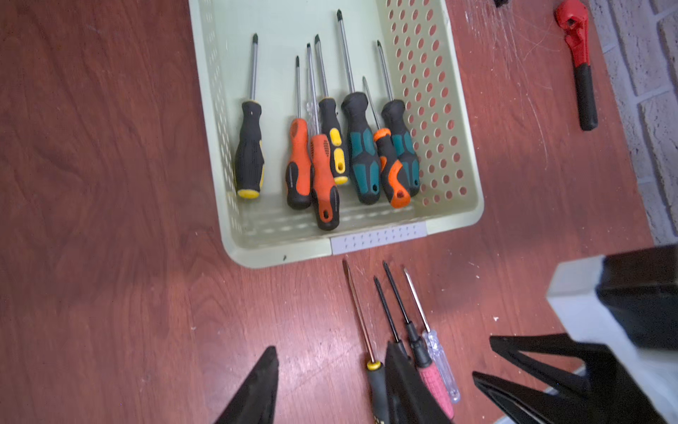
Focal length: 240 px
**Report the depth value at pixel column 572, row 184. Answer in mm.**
385

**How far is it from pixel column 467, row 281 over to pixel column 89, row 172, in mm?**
394

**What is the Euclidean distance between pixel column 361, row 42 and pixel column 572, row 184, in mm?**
396

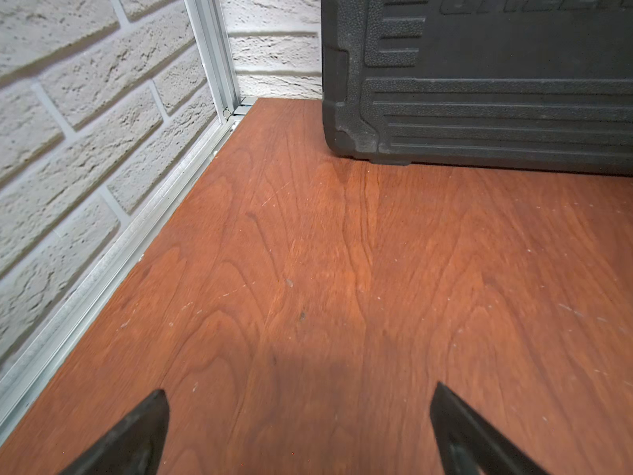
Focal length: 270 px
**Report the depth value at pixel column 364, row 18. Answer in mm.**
198

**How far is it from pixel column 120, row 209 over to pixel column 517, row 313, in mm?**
354

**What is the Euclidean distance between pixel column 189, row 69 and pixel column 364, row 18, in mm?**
250

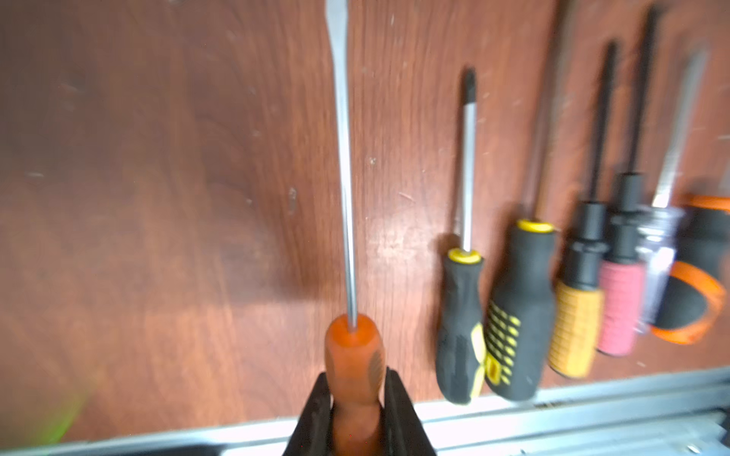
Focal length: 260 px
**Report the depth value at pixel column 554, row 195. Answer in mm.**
131

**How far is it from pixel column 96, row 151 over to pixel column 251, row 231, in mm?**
63

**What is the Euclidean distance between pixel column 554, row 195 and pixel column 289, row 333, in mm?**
154

